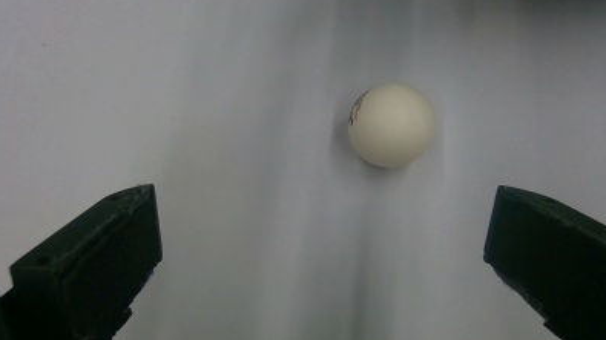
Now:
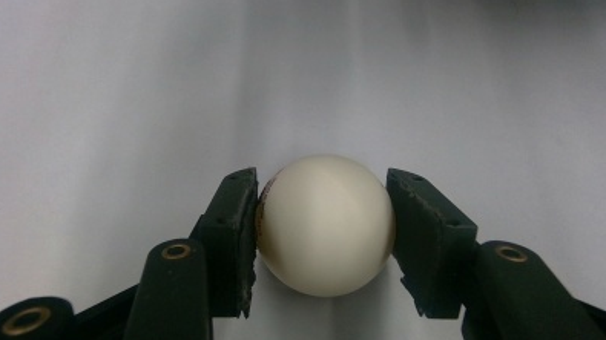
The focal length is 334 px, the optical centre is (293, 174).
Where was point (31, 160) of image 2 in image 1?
[191, 89]
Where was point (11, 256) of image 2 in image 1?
[182, 145]
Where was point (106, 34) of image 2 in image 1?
[238, 8]
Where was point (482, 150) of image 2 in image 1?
[502, 102]
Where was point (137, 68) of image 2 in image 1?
[260, 32]
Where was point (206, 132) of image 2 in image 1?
[306, 78]
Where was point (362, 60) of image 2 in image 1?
[421, 34]
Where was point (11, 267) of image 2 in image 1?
[183, 151]
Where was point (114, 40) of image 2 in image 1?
[244, 12]
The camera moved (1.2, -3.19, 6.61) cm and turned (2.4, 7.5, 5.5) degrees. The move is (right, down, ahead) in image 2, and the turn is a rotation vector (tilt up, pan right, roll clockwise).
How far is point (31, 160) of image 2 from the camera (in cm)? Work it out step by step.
In image 1: (191, 89)
Lens distortion: small
Without the rotation = (191, 89) rotated by (-2.4, -7.5, -5.5) degrees = (135, 112)
Disparity in x = 135 − 31 = 104 px
Pixels from centre = 135 − 293 = -158 px
Depth = (focal length × move right − pixels from centre × move ahead) / disparity = (334 × 1.2 − (-158) × 6.61) / 104 = (400.8 − (-1044.38)) / 104 = 1445.18 / 104 = 13.9 cm
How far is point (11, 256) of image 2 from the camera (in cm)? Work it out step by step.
In image 1: (182, 145)
Lens distortion: small
Without the rotation = (182, 145) rotated by (-2.4, -7.5, -5.5) degrees = (130, 171)
Disparity in x = 130 − 11 = 119 px
Pixels from centre = 130 − 293 = -163 px
Depth = (focal length × move right − pixels from centre × move ahead) / disparity = (334 × 1.2 − (-163) × 6.61) / 119 = (400.8 − (-1077.43)) / 119 = 1478.23 / 119 = 12.4 cm
